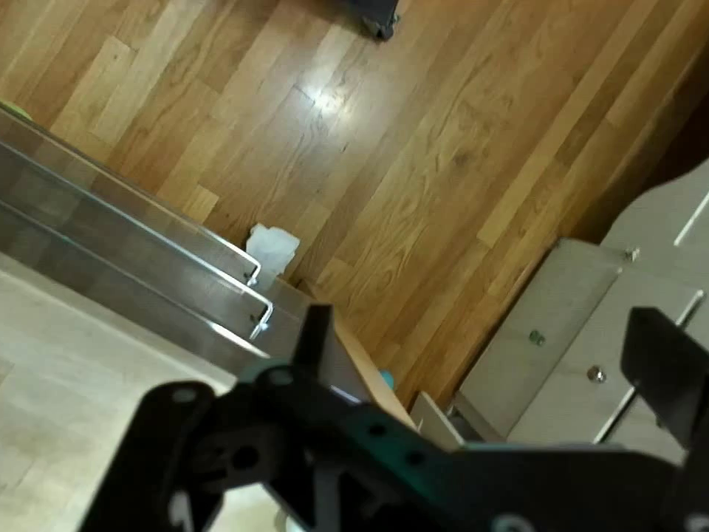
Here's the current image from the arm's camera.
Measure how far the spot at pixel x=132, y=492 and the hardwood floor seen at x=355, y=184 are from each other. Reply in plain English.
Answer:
That's roughly 1.22 m.
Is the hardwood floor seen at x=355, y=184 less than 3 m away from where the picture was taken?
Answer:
yes
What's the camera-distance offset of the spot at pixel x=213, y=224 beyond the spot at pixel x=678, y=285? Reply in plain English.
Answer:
Around 0.23 m deeper.
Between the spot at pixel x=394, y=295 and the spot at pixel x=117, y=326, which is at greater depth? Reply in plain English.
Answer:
Probably the spot at pixel x=394, y=295.
